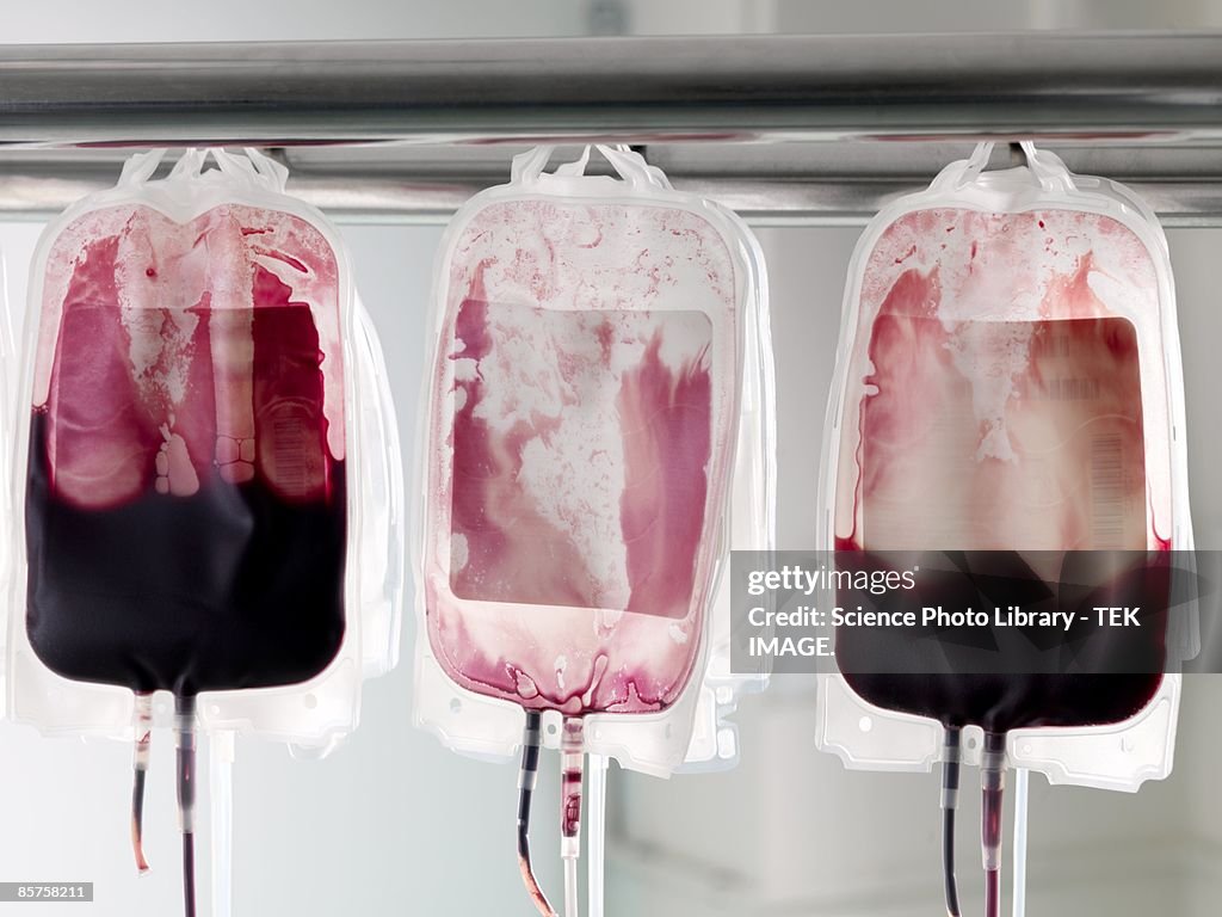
Prompt: How long does the barcode on label @ (1108, 492) measure from end to end?
Response: 3.7 centimetres or so.

Prompt: Would the blood bag @ (576, 457) make it through a 5 centimetres-wide passage?
Response: No

Prompt: is the plastic iv bag @ (1010, 448) thinner than 20 centimetres across
Response: Yes

Prompt: Check whether the width of the printed label inside bag @ (1005, 436) is under 6 centimetres.
Response: No

Prompt: Give the true size of the blood bag @ (576, 457) along its longest axis.
Response: About 21.6 centimetres.

